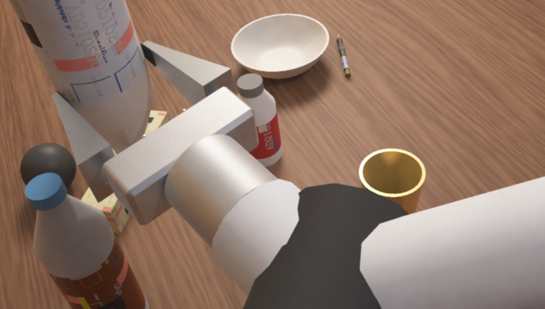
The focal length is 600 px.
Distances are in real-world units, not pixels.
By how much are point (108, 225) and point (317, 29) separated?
0.50 metres

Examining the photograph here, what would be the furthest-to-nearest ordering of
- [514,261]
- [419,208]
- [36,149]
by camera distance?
[36,149], [419,208], [514,261]

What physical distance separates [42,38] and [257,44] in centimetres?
54.2

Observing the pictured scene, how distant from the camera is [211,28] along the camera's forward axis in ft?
3.30

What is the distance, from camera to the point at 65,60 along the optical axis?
1.405ft

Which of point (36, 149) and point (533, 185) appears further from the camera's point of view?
point (36, 149)

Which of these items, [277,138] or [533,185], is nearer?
[533,185]

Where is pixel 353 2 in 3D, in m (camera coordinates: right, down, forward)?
(0.137, -0.257, 1.012)

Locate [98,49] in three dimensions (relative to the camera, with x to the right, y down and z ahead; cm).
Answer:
(-12.4, -7.5, 42.9)

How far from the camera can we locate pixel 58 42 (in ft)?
1.36

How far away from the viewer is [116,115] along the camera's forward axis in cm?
47.8

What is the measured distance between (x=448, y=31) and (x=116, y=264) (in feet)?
2.06

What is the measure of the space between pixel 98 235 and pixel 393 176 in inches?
12.46

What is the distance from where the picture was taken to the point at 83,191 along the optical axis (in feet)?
2.53

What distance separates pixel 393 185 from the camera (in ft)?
2.17

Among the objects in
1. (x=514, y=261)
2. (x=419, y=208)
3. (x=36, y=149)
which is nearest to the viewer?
(x=514, y=261)

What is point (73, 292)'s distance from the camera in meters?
0.54

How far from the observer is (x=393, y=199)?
1.945 ft

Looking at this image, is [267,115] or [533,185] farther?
[267,115]

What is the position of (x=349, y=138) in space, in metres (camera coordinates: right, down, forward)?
(0.101, -0.021, 0.782)

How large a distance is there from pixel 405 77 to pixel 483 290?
601 millimetres

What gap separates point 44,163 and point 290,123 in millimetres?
318

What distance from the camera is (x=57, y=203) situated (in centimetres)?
48.8
